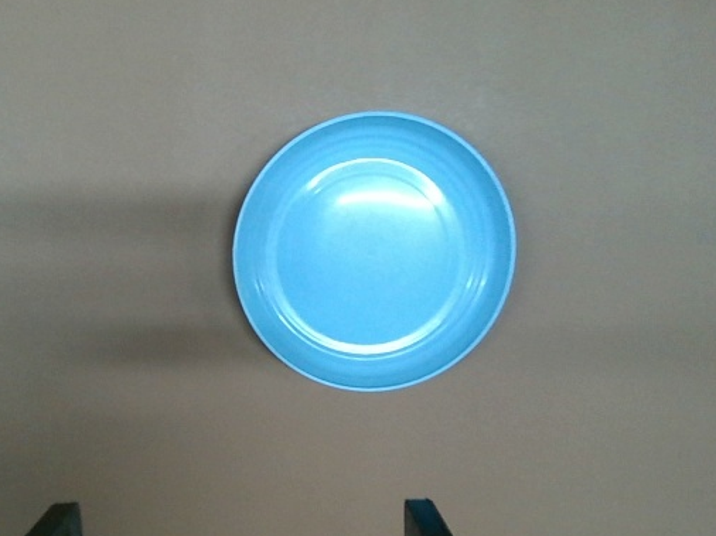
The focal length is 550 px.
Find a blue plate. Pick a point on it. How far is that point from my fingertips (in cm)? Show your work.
Where the fingertips would meet: at (244, 508), depth ≈ 16.4 cm
Blue plate: at (375, 251), depth ≈ 40.2 cm
Ahead = object depth - fingertip depth = 40.2 - 16.4 = 23.8 cm
Right of the fingertips ≈ 8.1 cm
Down from the fingertips ≈ -10.2 cm
Straight-line distance = sqrt(ahead^2 + right^2 + down^2) = sqrt(23.8^2 + 8.1^2 + (-10.2)^2) = 27.1 cm
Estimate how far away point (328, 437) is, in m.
0.440
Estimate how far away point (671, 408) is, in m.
0.433
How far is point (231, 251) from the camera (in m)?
0.406
